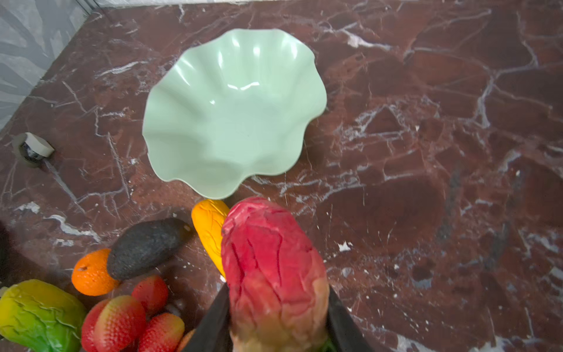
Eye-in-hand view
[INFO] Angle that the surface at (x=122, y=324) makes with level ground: 55 deg
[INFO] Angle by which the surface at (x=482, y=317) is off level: 0 deg
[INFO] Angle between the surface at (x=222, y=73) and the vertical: 42 deg
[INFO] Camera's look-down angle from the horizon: 67 deg
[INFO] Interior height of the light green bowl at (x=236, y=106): 5.7 cm
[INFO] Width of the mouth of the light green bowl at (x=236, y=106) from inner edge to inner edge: 20.8 cm
